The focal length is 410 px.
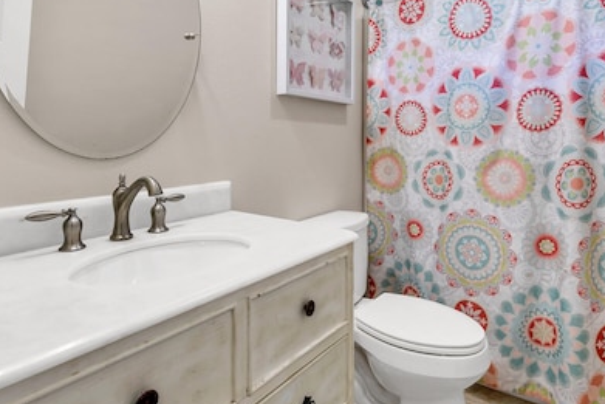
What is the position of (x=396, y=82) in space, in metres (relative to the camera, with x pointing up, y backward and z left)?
(0.58, -1.91, -0.46)

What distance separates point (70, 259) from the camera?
34.1 inches

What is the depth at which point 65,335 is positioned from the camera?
52 centimetres

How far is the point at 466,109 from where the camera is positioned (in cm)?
171

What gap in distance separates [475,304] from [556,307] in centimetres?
31

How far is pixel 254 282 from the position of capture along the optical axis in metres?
0.72

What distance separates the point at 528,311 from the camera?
1629 mm

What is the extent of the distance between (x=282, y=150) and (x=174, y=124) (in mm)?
464

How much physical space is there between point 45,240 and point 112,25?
1.82 feet

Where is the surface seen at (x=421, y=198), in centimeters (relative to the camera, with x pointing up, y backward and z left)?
(2, -187, -56)

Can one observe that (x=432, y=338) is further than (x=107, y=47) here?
Yes

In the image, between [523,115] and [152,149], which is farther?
[523,115]

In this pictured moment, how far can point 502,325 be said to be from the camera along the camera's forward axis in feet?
5.55

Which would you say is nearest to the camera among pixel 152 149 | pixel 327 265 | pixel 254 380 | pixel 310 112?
pixel 254 380

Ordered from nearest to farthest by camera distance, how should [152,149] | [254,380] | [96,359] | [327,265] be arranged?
[96,359] < [254,380] < [327,265] < [152,149]

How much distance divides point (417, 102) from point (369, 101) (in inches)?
10.1

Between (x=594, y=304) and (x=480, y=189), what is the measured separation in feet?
1.97

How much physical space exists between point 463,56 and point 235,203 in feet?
3.84

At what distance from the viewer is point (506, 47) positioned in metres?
1.59

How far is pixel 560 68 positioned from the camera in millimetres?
1474

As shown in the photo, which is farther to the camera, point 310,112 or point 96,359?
point 310,112

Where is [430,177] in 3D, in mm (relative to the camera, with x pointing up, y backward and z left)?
(117, -1831, -599)

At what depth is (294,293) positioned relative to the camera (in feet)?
2.71
